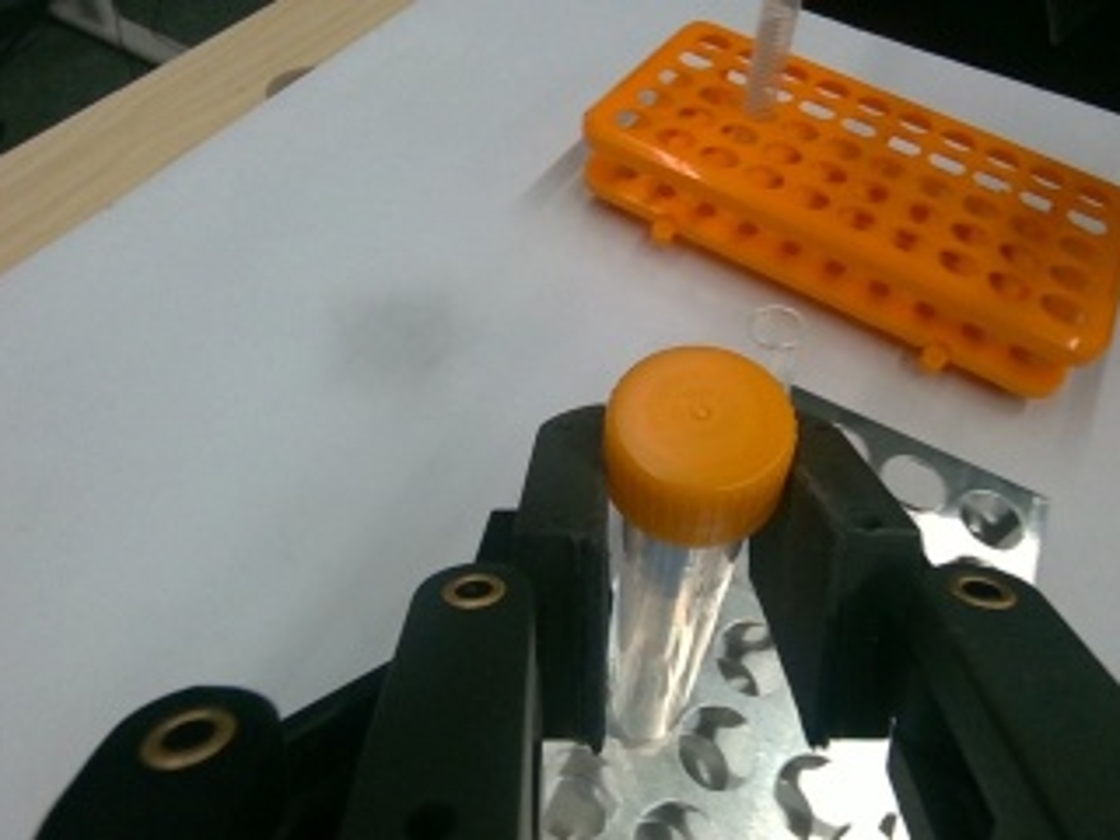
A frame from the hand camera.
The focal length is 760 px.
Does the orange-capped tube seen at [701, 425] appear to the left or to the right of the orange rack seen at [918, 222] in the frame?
left
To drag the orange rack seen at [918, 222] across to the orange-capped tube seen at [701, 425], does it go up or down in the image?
down
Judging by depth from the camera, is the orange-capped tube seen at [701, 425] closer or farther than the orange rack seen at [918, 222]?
closer
